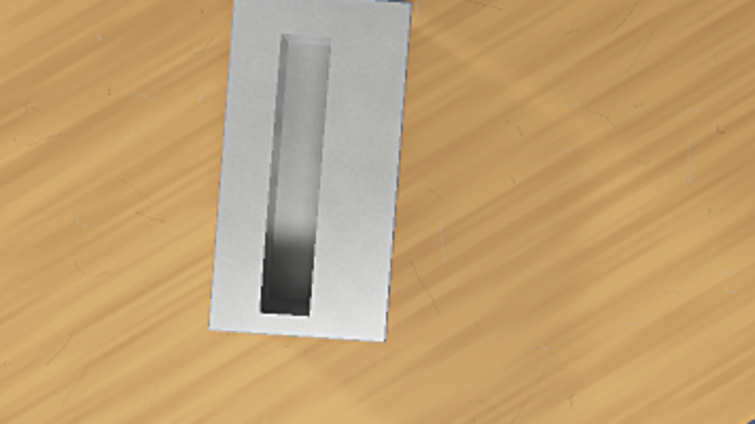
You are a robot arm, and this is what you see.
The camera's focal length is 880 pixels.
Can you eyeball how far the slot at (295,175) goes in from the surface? 2.3 cm
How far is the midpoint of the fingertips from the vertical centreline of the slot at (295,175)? 4.3 cm
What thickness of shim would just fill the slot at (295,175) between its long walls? 1.4 cm
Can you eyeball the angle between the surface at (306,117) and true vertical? 90°
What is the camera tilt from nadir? 5°
